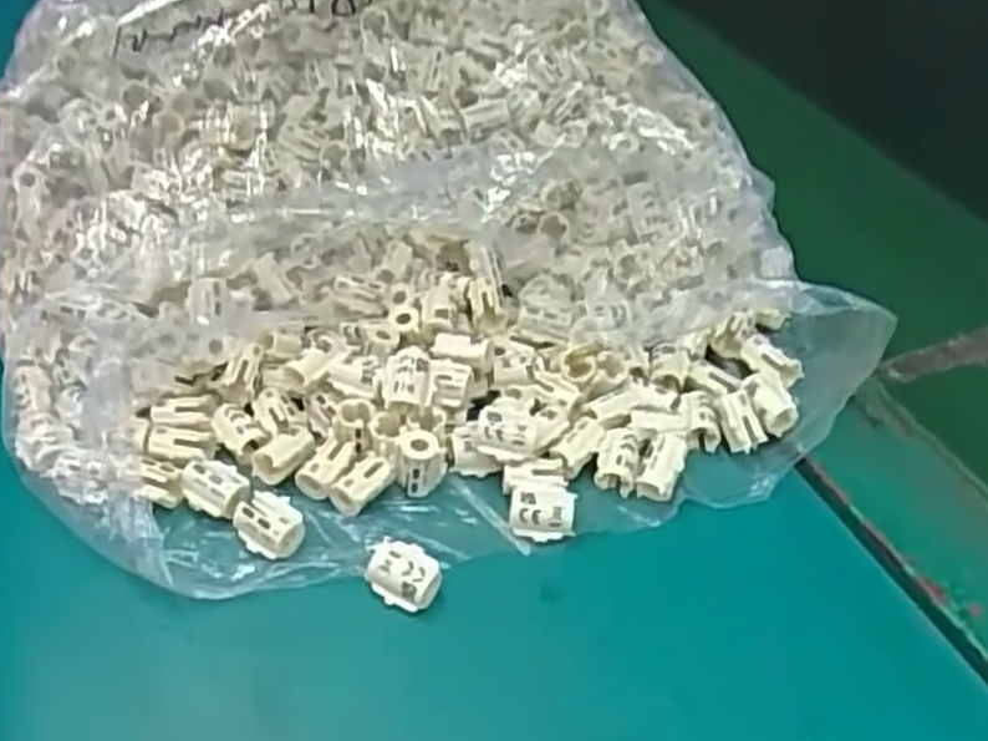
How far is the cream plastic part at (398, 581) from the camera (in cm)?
32.1
